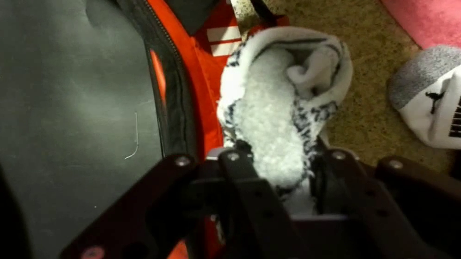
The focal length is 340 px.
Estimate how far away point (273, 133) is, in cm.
13.7
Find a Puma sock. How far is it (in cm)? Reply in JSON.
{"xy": [448, 99], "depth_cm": 30.6}
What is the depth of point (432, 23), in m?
0.32
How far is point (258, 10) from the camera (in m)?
0.30
